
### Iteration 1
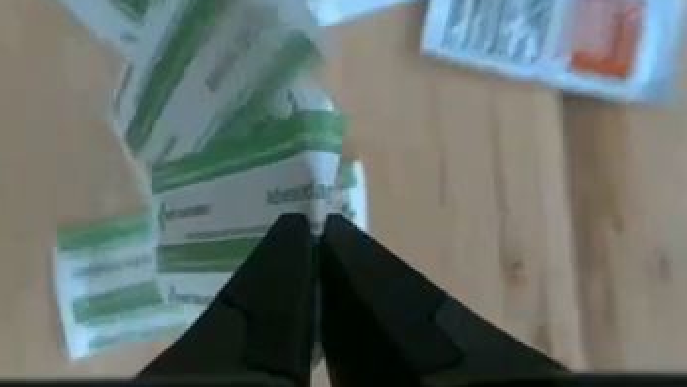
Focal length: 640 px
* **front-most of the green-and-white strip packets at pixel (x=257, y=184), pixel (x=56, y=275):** green-and-white strip packets at pixel (x=257, y=184)
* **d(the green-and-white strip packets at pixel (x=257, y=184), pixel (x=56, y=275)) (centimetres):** 8.4
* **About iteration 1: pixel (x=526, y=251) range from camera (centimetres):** 17.6

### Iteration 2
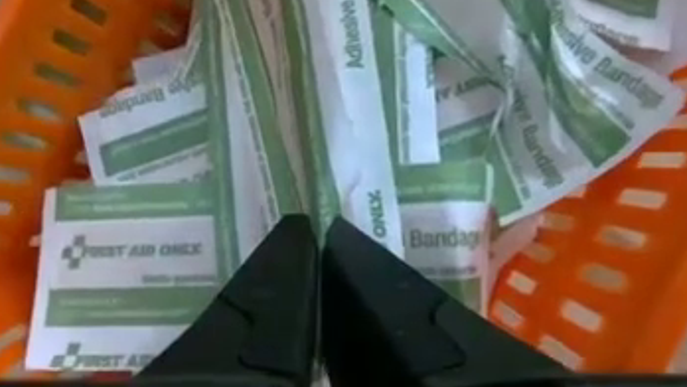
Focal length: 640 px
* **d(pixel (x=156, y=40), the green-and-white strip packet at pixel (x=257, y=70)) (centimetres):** 3.1
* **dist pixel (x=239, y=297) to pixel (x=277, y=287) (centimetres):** 0.5
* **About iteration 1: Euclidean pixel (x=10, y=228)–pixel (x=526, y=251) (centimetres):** 14.0
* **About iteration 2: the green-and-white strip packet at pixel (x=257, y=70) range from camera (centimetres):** 11.6
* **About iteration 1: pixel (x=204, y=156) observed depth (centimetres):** 13.4
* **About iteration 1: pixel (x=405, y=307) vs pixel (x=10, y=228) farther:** pixel (x=10, y=228)
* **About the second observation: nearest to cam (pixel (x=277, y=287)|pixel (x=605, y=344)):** pixel (x=277, y=287)
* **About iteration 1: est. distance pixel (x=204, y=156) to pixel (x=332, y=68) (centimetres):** 5.2
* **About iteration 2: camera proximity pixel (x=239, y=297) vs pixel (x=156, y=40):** pixel (x=239, y=297)
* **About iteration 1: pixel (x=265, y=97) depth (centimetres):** 12.0
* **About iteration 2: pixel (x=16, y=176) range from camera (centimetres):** 11.4
